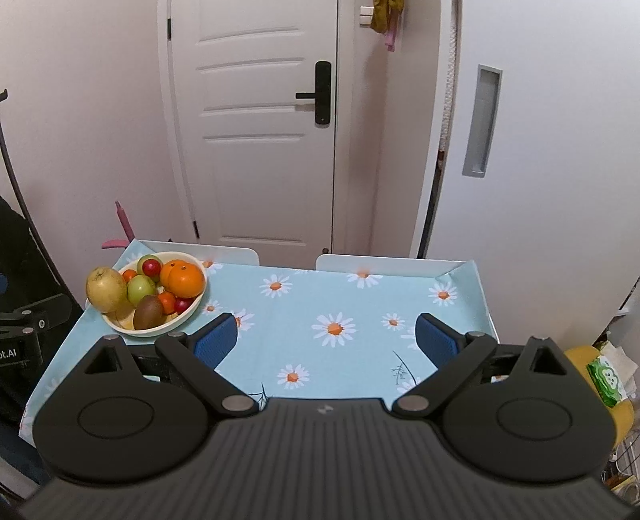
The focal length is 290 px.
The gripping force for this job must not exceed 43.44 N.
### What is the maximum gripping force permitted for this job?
43.44 N

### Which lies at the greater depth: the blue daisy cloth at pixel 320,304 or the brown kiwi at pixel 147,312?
blue daisy cloth

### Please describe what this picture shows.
A dark gripper with two blue-padded fingers is held before a table covered with a light blue floral cloth, on which a bowl of assorted fruit stands, with a closed white door behind.

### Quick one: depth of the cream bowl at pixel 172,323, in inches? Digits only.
15.1

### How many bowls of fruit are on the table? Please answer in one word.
One

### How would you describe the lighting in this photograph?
The scene is evenly lit and clearly visible, with soft indoor light.

